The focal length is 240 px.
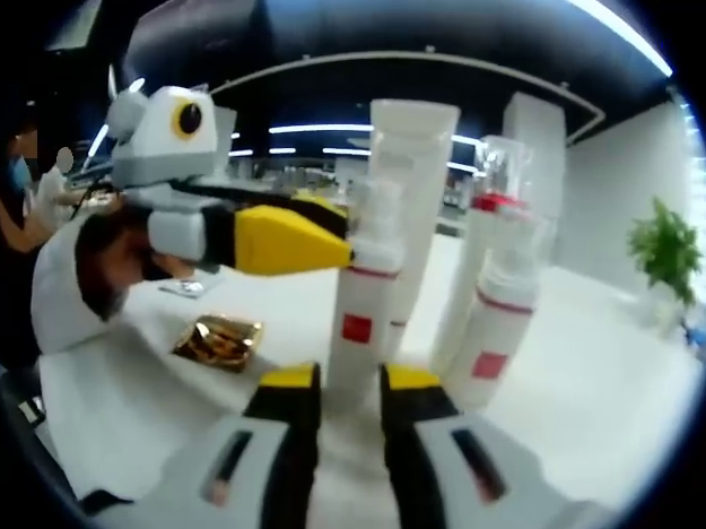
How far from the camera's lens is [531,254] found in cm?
7.6

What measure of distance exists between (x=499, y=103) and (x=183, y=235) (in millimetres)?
3714

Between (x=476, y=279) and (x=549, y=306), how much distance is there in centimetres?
33.9

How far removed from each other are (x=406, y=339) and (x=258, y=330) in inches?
5.03

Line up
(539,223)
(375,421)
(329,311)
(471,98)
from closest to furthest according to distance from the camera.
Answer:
1. (539,223)
2. (375,421)
3. (329,311)
4. (471,98)

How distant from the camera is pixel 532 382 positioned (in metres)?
0.140

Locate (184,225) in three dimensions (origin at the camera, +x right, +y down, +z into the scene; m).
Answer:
(-0.074, -0.017, 0.084)

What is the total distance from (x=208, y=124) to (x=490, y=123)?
4.261 metres

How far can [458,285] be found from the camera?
0.454 feet

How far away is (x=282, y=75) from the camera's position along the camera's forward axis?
2651mm

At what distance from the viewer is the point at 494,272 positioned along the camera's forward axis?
85 mm

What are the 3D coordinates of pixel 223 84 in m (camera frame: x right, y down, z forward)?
(-2.270, -3.148, 2.757)

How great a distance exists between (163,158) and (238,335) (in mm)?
140

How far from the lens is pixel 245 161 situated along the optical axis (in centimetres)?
442.2

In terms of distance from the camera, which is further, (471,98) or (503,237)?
(471,98)

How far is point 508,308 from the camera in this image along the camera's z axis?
0.263ft

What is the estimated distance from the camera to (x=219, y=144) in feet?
12.205

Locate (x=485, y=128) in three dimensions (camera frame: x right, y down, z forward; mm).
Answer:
(2298, -2351, 3132)

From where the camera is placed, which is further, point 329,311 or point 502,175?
point 329,311

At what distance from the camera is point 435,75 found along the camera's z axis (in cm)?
213.2

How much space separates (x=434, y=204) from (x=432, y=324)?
140 mm

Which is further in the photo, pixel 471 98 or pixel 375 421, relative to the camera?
pixel 471 98

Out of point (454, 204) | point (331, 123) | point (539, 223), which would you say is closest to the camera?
point (539, 223)
